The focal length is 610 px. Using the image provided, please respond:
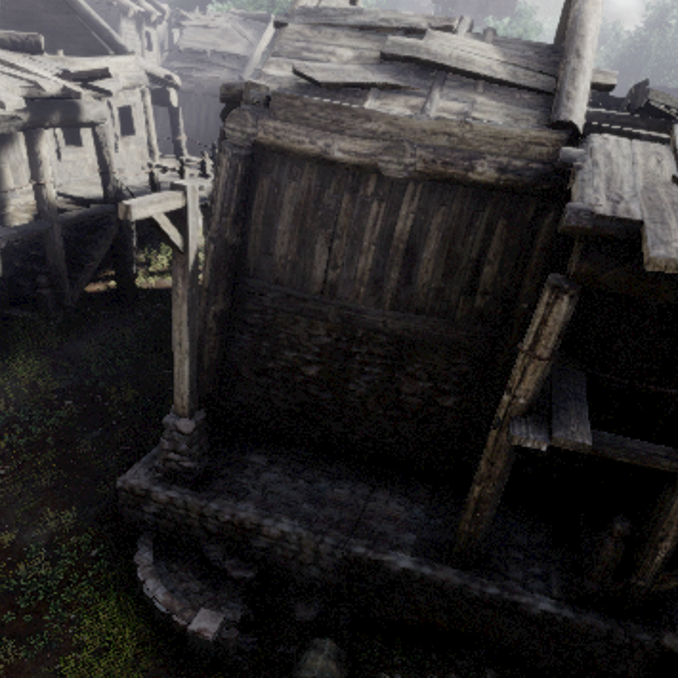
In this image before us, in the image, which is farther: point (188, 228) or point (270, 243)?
point (270, 243)

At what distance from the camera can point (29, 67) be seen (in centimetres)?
1350

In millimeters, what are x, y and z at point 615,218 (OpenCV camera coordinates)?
(2852, -1196, 6748)

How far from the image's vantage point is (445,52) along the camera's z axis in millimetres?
9994

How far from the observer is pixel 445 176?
9.38m

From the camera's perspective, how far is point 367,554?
8.83 meters

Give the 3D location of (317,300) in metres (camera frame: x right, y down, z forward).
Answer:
(-0.38, -0.59, 10.49)

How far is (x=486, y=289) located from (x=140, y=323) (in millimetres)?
9533

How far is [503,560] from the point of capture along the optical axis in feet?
30.4

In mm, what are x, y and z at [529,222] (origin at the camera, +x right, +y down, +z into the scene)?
(2746, -1625, 9377)

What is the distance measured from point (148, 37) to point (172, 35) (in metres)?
13.4

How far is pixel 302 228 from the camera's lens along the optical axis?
1025 centimetres

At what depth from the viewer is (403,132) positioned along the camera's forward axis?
9.43 m

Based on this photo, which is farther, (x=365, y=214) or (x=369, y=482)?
(x=369, y=482)

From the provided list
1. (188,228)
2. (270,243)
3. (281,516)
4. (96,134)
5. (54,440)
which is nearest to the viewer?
(188,228)

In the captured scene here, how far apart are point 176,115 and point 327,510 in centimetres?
1680

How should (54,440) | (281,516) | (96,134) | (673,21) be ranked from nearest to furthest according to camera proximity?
1. (281,516)
2. (54,440)
3. (96,134)
4. (673,21)

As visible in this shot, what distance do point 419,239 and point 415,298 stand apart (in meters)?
0.93

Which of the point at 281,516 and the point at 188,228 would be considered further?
the point at 281,516

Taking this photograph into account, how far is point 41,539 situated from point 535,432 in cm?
833

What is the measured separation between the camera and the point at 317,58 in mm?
10358

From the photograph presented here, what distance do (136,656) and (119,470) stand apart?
406cm

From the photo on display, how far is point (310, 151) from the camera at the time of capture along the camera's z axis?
972 centimetres
